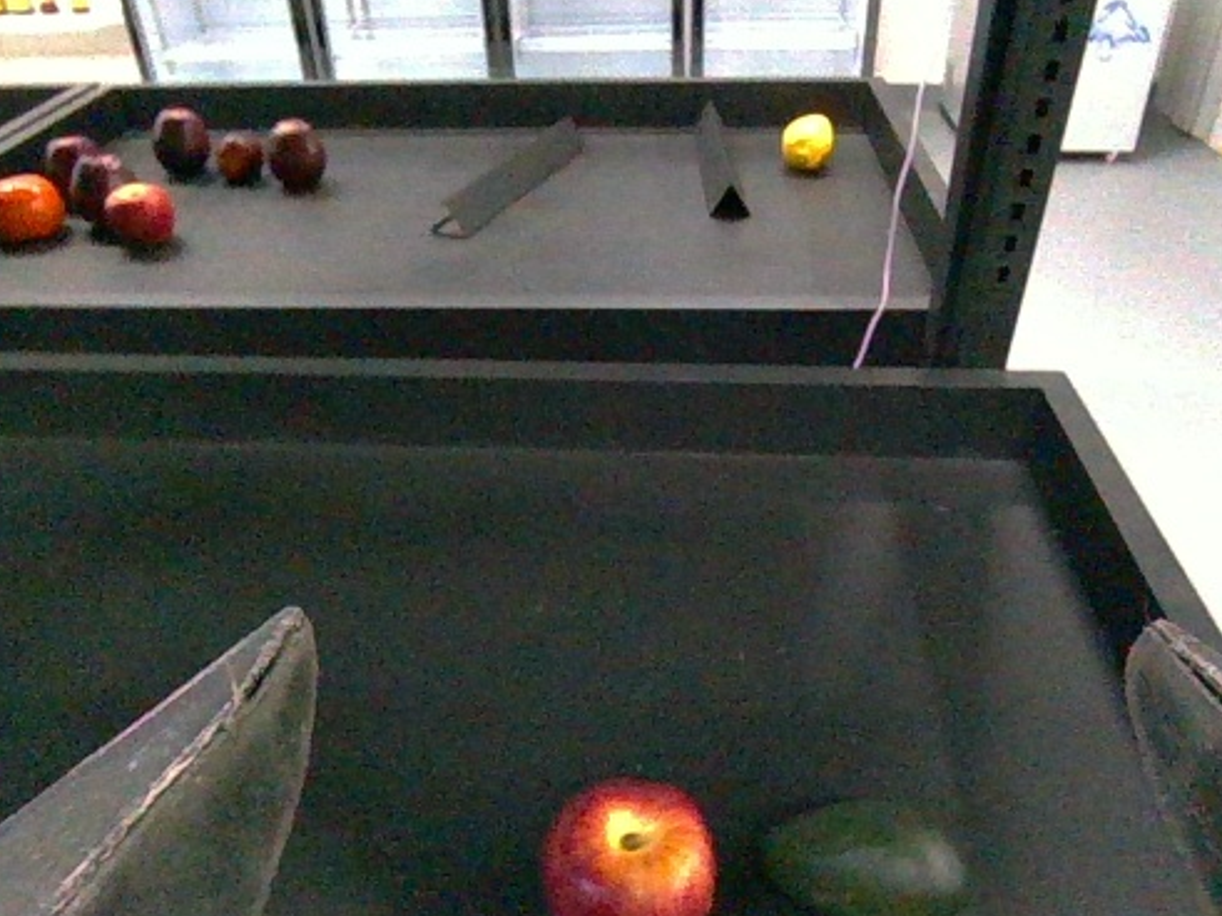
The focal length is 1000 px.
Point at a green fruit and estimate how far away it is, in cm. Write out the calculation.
Position in the image: (857, 859)
Opposite edges: (767, 868), (961, 868)
Size in pixels = 961 - 767 = 194 px
Real size ≈ 9.1 cm
Depth = focal length × real size / size in pixels = 1000 × 9.1 / 194 = 46.9 cm
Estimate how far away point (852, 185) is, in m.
1.277
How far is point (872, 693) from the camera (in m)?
0.600
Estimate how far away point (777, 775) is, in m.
0.547
